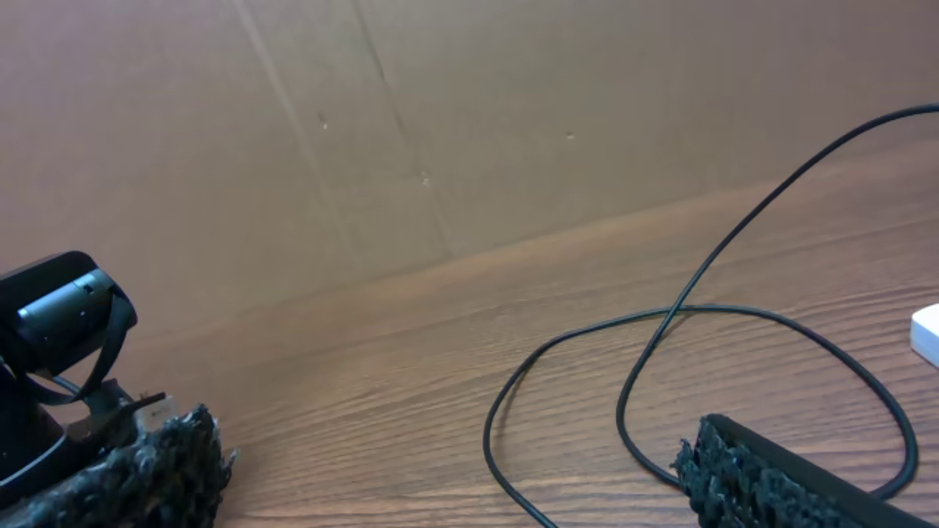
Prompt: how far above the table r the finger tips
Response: 19.1 centimeters

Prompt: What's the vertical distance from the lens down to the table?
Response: 25.9 centimeters

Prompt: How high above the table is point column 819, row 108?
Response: 6.3 centimeters

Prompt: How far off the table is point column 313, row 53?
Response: 30.5 centimeters

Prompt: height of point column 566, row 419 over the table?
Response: 0.0 centimeters

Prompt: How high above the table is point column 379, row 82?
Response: 24.7 centimeters

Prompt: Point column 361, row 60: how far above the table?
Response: 27.7 centimeters

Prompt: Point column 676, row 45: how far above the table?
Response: 17.5 centimeters

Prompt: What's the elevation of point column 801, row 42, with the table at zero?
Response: 13.8 centimeters

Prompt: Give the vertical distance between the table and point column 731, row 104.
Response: 9.6 centimeters

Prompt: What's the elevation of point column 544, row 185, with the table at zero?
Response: 6.4 centimeters

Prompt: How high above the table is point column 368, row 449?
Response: 0.0 centimeters

